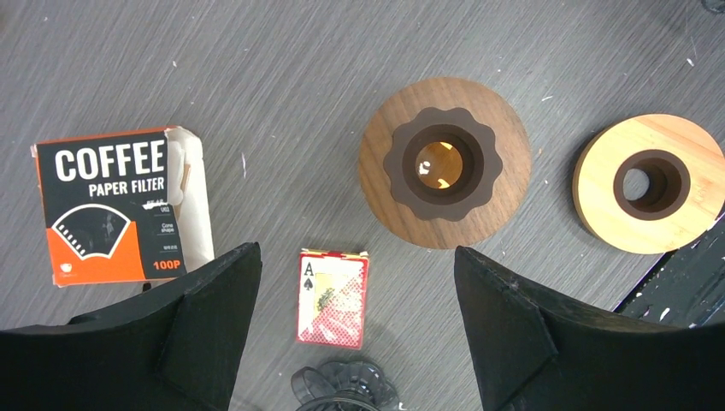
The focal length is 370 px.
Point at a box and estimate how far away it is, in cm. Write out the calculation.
Pixel: (121, 180)
Opposite edges: (115, 133), (131, 281)
Span in pixels = sqrt((131 - 115)**2 + (281 - 133)**2) = 149 px
Real span ~ 13.3 cm
Depth = focal length * real span / span in pixels = 370 * 13.3 / 149 = 33.0 cm
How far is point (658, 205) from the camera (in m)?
0.321
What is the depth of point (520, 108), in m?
0.343
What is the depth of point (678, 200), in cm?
31.2
